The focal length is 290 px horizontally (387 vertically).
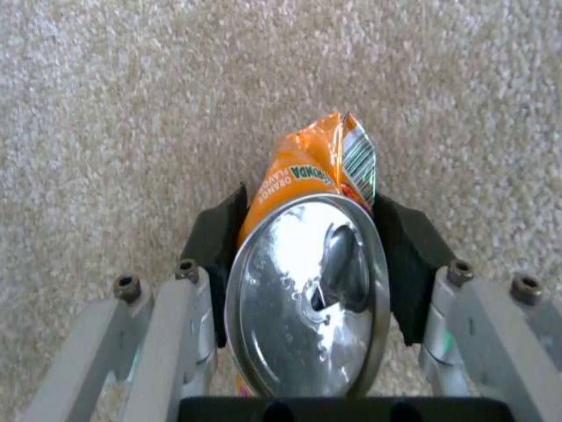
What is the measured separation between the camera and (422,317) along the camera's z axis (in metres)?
0.093

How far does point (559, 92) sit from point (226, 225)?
0.486 feet

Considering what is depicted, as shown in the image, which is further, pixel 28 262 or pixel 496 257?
pixel 28 262

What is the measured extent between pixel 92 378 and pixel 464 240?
136 millimetres

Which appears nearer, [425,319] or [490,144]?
[425,319]

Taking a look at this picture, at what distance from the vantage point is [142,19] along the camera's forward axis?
15.8 cm

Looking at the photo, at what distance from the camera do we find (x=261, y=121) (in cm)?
14.2

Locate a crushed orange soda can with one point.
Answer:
(308,275)

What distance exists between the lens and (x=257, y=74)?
14.4cm

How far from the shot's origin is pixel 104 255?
149mm

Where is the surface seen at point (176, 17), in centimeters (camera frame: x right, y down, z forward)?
(-5.7, -8.0, 15.5)

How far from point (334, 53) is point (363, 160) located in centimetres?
4.7

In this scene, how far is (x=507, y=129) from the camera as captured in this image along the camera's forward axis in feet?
0.405

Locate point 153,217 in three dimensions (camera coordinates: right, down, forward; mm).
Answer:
(-66, 2, 146)

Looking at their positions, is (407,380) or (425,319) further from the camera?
(407,380)

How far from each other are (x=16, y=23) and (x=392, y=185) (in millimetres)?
230

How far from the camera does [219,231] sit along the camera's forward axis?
4.09 inches

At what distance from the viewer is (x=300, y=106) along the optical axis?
0.139 m
